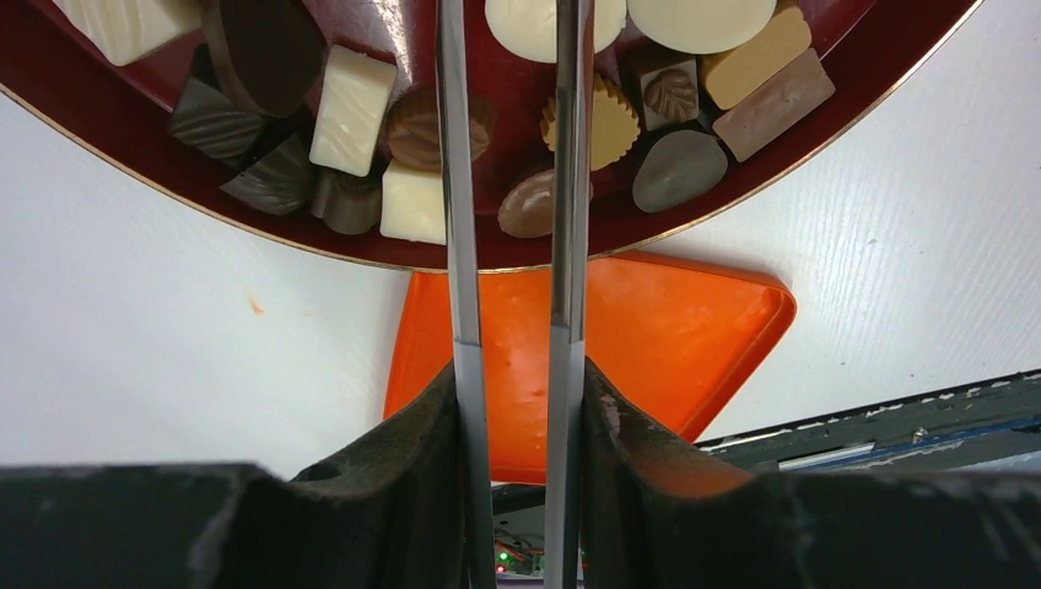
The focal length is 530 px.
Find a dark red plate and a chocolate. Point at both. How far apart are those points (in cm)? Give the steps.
Dark red plate: at (106, 103), depth: about 15.4 cm
Chocolate: at (265, 39), depth: about 13.9 cm
Gap across the image: about 5.6 cm
Depth gap = 15.4 - 13.9 = 1.5 cm
Straight-line distance = sqrt(gap across the image^2 + depth gap^2) = sqrt(5.6^2 + 1.5^2) = 5.8 cm
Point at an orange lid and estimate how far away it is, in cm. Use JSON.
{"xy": [688, 319], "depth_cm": 26.0}
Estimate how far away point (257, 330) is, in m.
0.244
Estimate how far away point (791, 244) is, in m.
0.241
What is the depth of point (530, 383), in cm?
28.1
